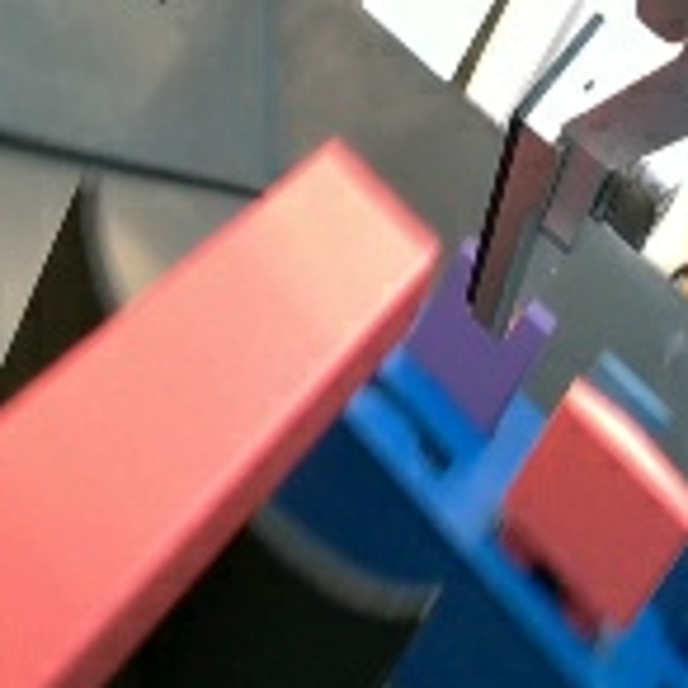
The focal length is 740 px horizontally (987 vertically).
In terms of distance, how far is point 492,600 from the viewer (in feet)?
0.860

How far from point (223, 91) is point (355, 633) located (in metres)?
0.447

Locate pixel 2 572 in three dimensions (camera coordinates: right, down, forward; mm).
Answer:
(-61, 31, 131)

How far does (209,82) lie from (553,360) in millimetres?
304

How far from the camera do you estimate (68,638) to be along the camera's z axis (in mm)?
129

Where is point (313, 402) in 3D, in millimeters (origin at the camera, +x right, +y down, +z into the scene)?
(-7, 10, 167)

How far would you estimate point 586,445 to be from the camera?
10.65 inches

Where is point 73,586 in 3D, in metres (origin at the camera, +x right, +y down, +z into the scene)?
(-0.049, 0.033, 0.133)

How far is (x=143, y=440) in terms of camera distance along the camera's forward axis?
0.149 meters

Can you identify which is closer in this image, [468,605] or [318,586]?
[318,586]

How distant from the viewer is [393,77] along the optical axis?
0.619 metres

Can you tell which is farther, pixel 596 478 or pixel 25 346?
pixel 596 478

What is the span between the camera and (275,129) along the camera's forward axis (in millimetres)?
631

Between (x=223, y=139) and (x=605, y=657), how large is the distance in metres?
0.386

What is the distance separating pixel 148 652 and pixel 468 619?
12.1 cm

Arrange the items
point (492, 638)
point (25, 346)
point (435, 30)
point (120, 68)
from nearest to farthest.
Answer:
point (25, 346) → point (492, 638) → point (120, 68) → point (435, 30)

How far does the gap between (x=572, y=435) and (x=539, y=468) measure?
0.015 meters

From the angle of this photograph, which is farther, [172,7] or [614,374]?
[172,7]

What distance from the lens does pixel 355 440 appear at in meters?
0.277

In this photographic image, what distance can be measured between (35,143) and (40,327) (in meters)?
0.211

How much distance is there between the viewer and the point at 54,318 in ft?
0.644

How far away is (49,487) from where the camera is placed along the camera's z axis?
140mm

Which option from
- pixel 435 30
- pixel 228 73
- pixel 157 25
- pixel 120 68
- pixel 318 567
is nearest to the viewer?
pixel 318 567
